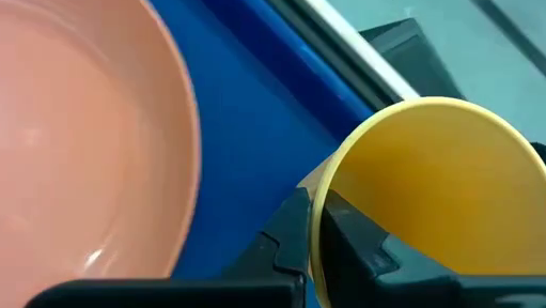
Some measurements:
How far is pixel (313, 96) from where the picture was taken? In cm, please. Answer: roughly 23.8 cm
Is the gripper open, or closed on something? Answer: closed on a yellow cup
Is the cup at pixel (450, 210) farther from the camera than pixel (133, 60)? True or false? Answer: false
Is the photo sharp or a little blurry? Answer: a little blurry
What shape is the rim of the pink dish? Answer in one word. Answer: round
